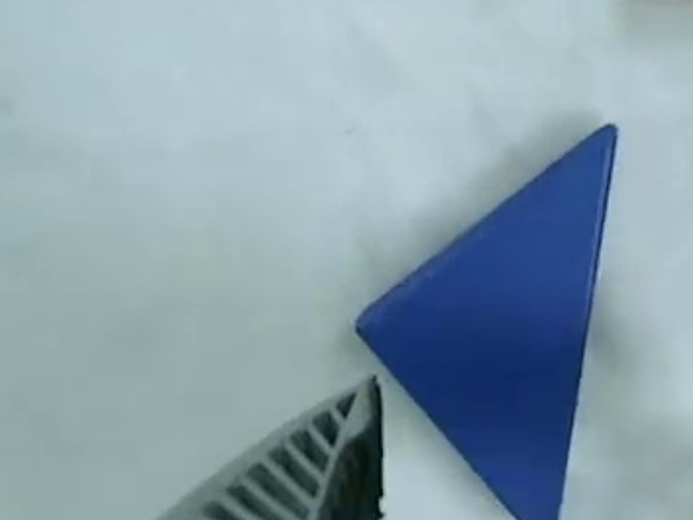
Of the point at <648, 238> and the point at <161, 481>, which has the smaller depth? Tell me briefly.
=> The closer one is the point at <648, 238>.
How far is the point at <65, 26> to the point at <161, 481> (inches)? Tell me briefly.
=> Somewhere around 3.0 in.
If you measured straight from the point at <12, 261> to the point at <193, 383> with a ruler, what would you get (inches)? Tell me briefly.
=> approx 1.4 in
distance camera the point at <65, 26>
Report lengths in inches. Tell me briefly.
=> I'd estimate 5.5 in.
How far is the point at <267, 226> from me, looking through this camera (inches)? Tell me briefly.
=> About 5.6 in from the camera.
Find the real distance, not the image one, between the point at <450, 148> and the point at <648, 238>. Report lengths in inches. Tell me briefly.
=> Close to 1.3 in.
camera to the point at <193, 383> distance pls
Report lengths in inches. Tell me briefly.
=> Depth: 5.9 in.
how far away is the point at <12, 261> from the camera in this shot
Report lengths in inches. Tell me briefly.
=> Roughly 5.9 in from the viewpoint.
